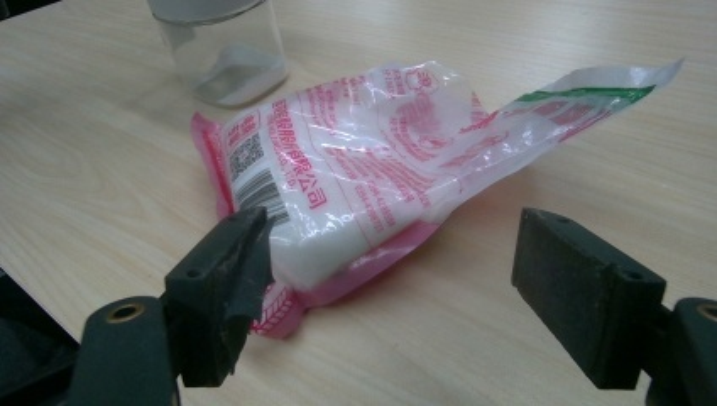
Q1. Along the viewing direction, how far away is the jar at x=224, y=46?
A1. 25.7 centimeters or so.

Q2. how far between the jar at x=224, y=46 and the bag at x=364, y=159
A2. I'd say 15.8 centimeters.

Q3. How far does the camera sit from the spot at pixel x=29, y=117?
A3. Its depth is about 30.5 centimeters.

